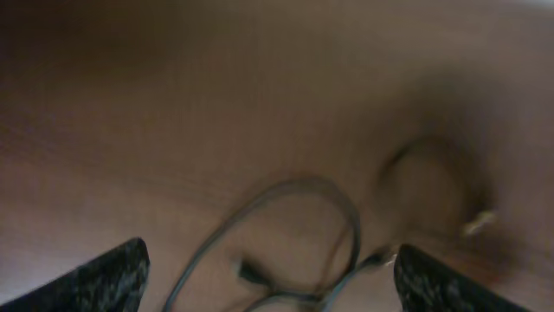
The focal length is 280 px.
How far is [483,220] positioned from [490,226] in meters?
0.011

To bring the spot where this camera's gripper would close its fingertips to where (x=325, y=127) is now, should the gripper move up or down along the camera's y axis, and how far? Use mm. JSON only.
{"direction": "up", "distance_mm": 71}

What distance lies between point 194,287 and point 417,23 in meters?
0.469

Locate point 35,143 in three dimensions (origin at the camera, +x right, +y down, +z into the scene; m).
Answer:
(-0.298, -0.016, 0.341)

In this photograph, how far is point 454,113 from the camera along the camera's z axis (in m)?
0.383

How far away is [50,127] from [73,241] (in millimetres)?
145

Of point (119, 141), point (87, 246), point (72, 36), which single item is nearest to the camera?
point (87, 246)

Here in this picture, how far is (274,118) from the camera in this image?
0.367m

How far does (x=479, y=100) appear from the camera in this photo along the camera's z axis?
0.390 metres

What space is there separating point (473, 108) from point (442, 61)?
0.081 m

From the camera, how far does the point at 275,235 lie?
33.2 centimetres

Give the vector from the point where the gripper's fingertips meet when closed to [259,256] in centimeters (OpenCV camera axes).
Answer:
(-2.1, 8.1, 23.0)

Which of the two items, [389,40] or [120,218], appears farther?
[389,40]

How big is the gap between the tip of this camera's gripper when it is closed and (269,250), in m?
0.244

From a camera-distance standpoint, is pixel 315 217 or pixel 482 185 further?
pixel 482 185

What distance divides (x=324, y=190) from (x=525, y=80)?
1.119 ft

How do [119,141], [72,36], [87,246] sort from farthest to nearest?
[72,36] → [119,141] → [87,246]

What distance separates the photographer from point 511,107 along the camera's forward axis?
39.1cm

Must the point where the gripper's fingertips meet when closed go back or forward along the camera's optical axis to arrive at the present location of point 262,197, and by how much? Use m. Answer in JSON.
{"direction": "forward", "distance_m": 0.246}

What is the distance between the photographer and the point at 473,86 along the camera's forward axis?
1.297 feet

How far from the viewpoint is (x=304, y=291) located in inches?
12.53

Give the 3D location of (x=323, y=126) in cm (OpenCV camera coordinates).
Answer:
(5.9, -3.9, 36.8)

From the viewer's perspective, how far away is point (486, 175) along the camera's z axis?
364 mm

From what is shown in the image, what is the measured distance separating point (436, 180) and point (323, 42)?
0.242m

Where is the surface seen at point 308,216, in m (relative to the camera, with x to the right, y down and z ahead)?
(0.037, 0.072, 0.339)

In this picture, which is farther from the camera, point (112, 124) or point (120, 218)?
point (112, 124)

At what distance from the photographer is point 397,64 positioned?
1.303 ft
